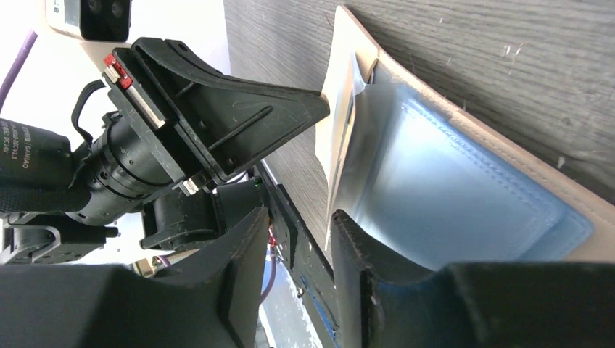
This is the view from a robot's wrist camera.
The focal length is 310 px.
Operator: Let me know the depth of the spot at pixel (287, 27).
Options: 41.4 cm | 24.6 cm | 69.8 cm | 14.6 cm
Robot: 24.6 cm
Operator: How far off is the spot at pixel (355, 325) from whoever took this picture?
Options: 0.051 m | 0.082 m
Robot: 0.082 m
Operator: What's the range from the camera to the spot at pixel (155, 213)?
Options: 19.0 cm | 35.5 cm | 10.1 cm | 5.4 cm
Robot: 35.5 cm
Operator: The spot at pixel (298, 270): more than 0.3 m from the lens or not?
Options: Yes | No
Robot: Yes
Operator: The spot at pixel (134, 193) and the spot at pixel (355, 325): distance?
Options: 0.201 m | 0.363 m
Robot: 0.201 m
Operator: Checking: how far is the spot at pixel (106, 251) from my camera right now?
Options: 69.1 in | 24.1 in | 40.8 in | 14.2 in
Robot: 14.2 in
